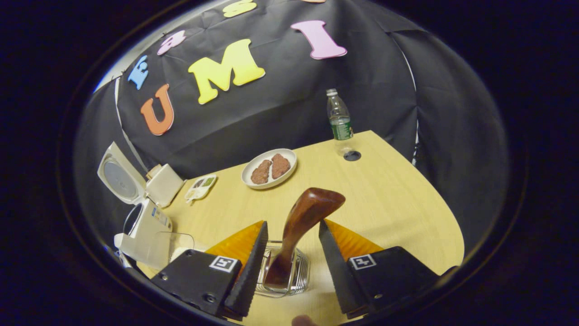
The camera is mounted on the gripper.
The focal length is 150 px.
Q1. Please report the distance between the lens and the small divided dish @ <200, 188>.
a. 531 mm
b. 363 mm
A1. a

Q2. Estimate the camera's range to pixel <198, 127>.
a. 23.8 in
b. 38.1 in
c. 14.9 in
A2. a

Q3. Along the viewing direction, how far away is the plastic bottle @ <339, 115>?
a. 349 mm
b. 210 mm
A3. a

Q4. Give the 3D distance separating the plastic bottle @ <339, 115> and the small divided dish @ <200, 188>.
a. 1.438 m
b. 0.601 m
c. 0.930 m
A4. b

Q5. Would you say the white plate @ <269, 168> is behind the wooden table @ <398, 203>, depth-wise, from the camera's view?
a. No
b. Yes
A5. b

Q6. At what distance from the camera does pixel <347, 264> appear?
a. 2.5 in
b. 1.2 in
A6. a

